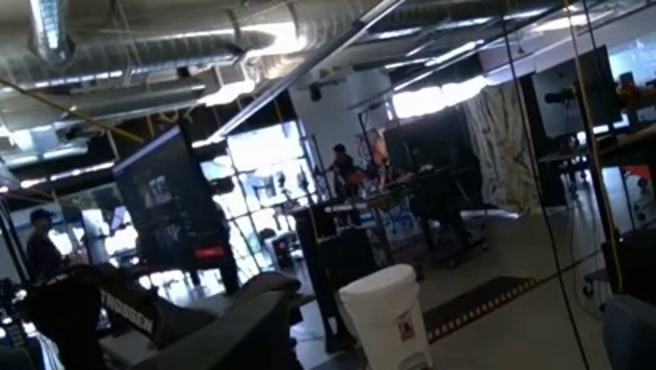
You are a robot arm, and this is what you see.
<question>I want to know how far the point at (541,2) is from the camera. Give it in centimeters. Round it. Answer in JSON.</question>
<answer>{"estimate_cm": 515}</answer>
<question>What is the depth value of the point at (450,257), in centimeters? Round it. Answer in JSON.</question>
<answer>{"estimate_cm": 509}</answer>
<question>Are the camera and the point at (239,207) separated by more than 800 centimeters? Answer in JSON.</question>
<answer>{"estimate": false}</answer>
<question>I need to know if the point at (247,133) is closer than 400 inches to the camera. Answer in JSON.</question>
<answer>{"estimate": true}</answer>
